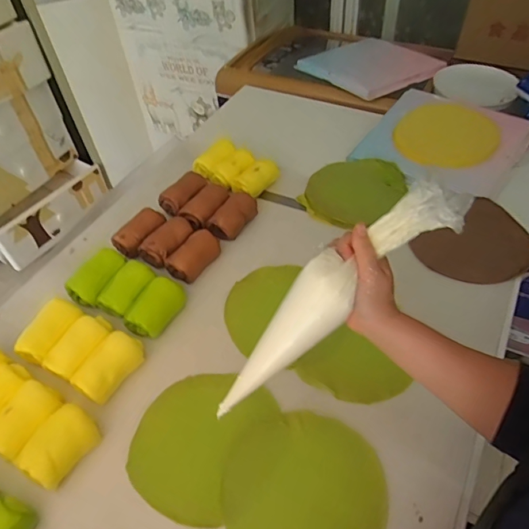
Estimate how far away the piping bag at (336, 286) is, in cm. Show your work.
Opposite edges: (221, 401), (471, 205)
True size ≈ 36.0 cm
Size in pixels = √((471 − 221)² + (401 − 205)²) = 318 px
Focal length ≈ 430 px
Depth = focal length × true size / size in pixels = 430 × 36.0 / 318 = 48.7 cm
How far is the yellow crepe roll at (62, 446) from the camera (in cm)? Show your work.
Opposite edges: (87, 414), (29, 477)
True size ≈ 11.7 cm
Size in pixels = √((87 − 29)² + (477 − 414)²) = 86 px
Depth = focal length × true size / size in pixels = 430 × 11.7 / 86 = 58.5 cm
